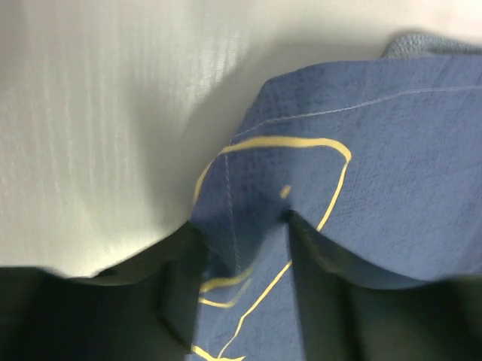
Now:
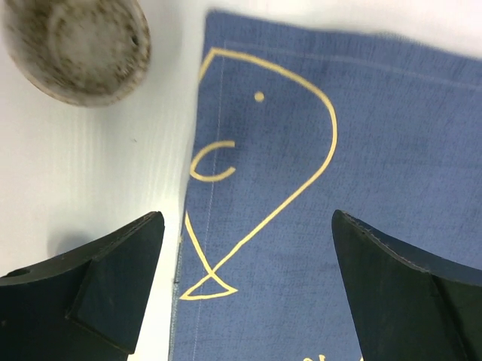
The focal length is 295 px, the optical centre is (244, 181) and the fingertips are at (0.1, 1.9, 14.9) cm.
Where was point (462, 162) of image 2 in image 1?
[467, 163]
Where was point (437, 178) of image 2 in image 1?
[443, 185]
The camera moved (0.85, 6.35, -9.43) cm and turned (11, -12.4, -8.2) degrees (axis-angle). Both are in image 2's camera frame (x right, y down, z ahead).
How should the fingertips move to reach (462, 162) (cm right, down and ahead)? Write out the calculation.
Match in image 1: (467, 163)
Lens distortion: small
Without the rotation = (467, 163) rotated by (-11, 12.4, 8.2) degrees = (591, 268)
Disparity in x = 591 - 462 = 129 px
Pixels from centre = 591 - 244 = 347 px
Depth = (focal length * move right - pixels from centre * move ahead) / disparity = (295 * 0.85 - 347 * (-9.43)) / 129 = (250.75 - (-3272.21)) / 129 = 3522.96 / 129 = 27.3 cm
Right of the camera ≈ 20.5 cm
Down from the camera ≈ -1.7 cm
Offset = (right, down, depth) - fingertips = (20.5, -1.7, 27.3) - (0.1, 1.9, 14.9) = (20.4, -3.6, 12.4) cm
Would the fingertips close on that exact spot? no
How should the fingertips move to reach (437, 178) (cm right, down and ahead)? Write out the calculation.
Match in image 1: (443, 185)
Lens distortion: small
Without the rotation = (443, 185) rotated by (-11, 12.4, 8.2) degrees = (556, 290)
Disparity in x = 556 - 437 = 119 px
Pixels from centre = 556 - 244 = 312 px
Depth = (focal length * move right - pixels from centre * move ahead) / disparity = (295 * 0.85 - 312 * (-9.43)) / 119 = (250.75 - (-2942.16)) / 119 = 3192.91 / 119 = 26.8 cm
Right of the camera ≈ 17.8 cm
Down from the camera ≈ -0.2 cm
Offset = (right, down, depth) - fingertips = (17.8, -0.2, 26.8) - (0.1, 1.9, 14.9) = (17.7, -2.1, 11.9) cm
Would the fingertips close on that exact spot? no
